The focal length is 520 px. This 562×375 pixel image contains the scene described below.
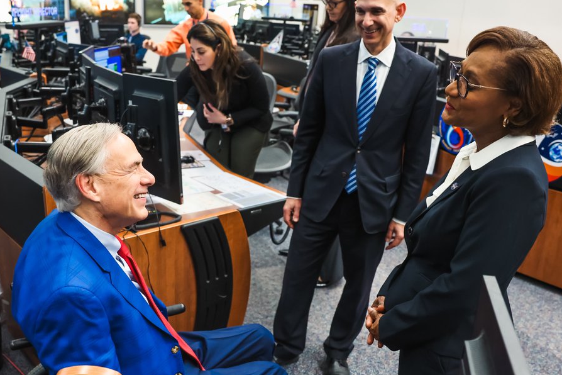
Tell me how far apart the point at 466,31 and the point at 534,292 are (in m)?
5.52

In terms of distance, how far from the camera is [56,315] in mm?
1108

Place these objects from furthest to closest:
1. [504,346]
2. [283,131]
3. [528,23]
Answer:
[528,23]
[283,131]
[504,346]

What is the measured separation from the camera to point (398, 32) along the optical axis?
18.3 feet

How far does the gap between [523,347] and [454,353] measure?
1.69 metres

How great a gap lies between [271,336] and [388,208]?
67 cm

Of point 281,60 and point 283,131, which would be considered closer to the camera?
point 283,131

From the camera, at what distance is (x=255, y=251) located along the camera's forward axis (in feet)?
11.6

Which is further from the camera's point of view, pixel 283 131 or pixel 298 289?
pixel 283 131

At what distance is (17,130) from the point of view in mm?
2739

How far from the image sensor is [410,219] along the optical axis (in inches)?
53.7

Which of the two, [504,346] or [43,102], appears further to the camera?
[43,102]

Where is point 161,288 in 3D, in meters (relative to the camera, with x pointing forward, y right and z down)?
(2.01, -0.47, 0.40)

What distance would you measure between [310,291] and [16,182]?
1249mm

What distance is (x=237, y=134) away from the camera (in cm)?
303

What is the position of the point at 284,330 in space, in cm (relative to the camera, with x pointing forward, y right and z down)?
(227, 2, 63)

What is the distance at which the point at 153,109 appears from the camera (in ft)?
6.27

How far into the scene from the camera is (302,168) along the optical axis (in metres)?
2.15

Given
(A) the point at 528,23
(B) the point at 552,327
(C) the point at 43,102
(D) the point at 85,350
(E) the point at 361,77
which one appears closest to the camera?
(D) the point at 85,350

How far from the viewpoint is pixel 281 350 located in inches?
91.1

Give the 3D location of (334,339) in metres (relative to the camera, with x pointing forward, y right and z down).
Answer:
(2.29, 0.24, 0.68)

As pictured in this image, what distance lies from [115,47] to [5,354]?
6.70 feet

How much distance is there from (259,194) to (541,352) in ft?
5.44
